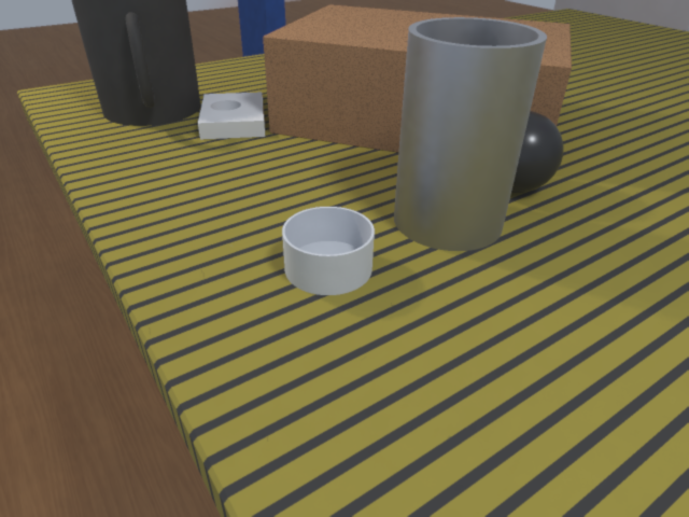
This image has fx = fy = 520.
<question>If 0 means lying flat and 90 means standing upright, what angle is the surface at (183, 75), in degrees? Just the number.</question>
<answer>89</answer>
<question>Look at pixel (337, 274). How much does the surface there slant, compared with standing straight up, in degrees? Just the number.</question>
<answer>0</answer>
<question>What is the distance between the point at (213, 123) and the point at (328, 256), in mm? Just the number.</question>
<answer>240</answer>
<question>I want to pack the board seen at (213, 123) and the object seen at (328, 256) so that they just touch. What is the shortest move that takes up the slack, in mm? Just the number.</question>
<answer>180</answer>
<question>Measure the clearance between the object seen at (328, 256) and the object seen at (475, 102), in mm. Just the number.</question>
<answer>34</answer>
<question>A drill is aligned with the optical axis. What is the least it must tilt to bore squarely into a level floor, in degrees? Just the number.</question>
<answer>54</answer>
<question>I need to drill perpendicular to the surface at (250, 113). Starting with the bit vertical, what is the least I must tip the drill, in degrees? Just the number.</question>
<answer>0</answer>
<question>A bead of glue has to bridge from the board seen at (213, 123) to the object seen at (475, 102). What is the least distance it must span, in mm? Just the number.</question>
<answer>164</answer>
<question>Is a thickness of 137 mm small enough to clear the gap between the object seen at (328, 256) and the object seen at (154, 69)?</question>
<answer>yes</answer>
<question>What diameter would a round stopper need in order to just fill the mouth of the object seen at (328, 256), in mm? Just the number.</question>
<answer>49</answer>
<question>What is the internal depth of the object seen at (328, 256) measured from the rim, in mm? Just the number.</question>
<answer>24</answer>
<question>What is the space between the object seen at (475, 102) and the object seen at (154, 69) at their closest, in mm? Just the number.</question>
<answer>231</answer>
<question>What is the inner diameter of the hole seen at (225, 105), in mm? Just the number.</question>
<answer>28</answer>
